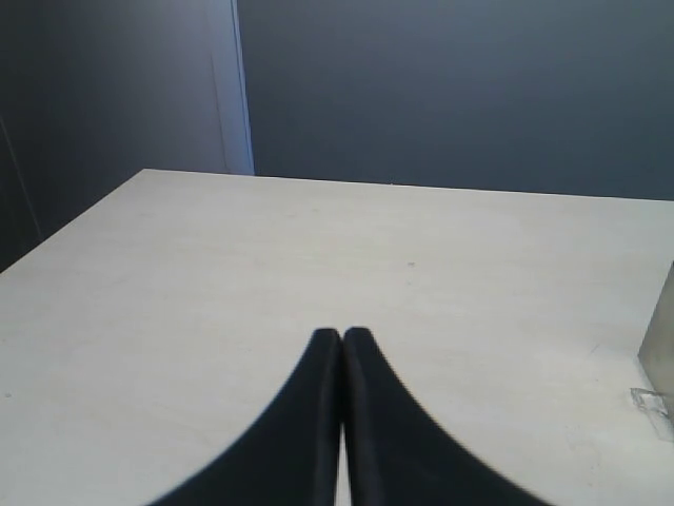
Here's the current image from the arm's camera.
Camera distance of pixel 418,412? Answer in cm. 8 centimetres.
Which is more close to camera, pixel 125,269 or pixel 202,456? Pixel 202,456.
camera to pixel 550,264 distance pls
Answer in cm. 54 centimetres.
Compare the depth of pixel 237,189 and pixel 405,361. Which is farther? Pixel 237,189.
